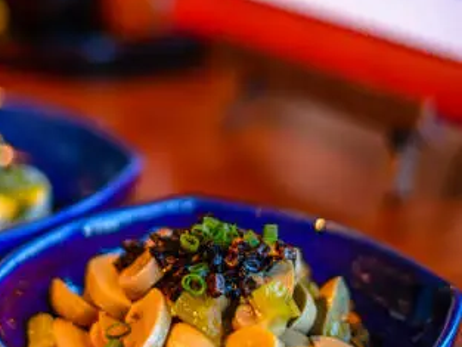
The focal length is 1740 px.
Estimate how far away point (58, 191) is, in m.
0.735
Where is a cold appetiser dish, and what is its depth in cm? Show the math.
Location: (207, 331)
Edges: (30, 319), (369, 346)
Apparent span = √((369 − 30)² + (346 − 319)²) = 340 px
Actual span ≈ 10.7 cm
Depth = focal length × actual span / apparent span = 1740 × 10.7 / 340 = 54.8 cm
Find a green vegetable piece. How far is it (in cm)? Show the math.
Location: (276, 296)
Edges: (273, 331), (281, 260)
Apparent span = √((281 − 273)² + (331 − 260)²) = 71 px
Actual span ≈ 2.2 cm
Depth = focal length × actual span / apparent span = 1740 × 2.2 / 71 = 53.9 cm
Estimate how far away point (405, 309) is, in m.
0.586
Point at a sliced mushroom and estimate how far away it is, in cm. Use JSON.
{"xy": [143, 335], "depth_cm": 54.0}
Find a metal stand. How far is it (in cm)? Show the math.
Location: (368, 107)
Edges: (239, 80), (431, 142)
Apparent span = √((431 − 239)² + (142 − 80)²) = 202 px
Actual span ≈ 8.9 cm
Depth = focal length × actual span / apparent span = 1740 × 8.9 / 202 = 76.7 cm
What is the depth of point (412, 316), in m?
0.582
